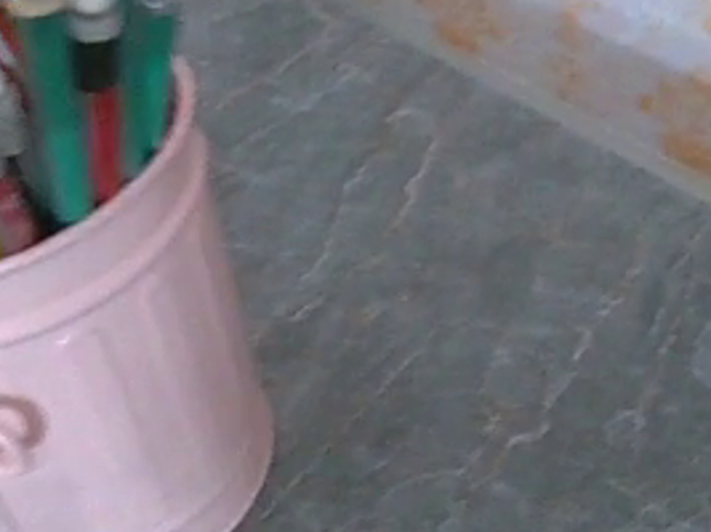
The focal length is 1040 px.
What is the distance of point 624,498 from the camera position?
272mm

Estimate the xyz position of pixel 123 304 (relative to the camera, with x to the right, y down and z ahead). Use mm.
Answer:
(-47, 8, 209)

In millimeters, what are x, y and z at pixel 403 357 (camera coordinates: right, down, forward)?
(14, 27, 314)

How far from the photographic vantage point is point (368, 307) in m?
0.332

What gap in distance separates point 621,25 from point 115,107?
304 mm

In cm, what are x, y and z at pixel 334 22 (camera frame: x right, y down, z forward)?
(-1.0, -10.9, 46.1)

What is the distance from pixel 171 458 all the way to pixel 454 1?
1.096 feet

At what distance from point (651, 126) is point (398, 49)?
112 millimetres

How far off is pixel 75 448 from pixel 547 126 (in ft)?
0.753

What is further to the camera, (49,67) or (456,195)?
(456,195)

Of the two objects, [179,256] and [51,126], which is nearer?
[51,126]

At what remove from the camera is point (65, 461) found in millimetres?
225

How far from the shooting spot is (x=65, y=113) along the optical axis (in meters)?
0.160

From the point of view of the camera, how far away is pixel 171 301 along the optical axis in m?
0.221

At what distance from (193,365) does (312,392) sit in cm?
7.9

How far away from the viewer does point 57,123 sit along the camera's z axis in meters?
0.161

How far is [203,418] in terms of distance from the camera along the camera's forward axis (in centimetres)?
24.6

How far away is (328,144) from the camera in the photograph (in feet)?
1.302

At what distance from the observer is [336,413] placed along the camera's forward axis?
30.3 centimetres

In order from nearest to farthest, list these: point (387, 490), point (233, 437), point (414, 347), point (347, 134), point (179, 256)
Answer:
point (179, 256)
point (233, 437)
point (387, 490)
point (414, 347)
point (347, 134)

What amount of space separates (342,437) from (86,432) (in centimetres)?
9.2

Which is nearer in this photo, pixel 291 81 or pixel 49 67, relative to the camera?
pixel 49 67

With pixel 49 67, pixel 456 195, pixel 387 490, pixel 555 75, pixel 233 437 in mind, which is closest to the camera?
pixel 49 67
